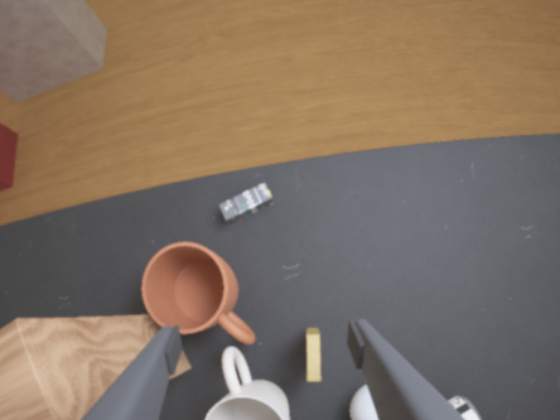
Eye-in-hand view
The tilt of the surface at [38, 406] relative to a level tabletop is 0°.
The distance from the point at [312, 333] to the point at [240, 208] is 6 inches.
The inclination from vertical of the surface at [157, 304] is 2°.
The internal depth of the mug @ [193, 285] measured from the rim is 3 inches.
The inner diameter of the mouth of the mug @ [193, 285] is 3 inches.
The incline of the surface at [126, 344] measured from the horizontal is 90°.
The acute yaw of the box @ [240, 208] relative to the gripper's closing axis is 23°.
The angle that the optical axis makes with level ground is 75°.
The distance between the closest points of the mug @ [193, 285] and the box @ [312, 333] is 2 inches.
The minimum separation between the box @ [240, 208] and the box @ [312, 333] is 5 inches.
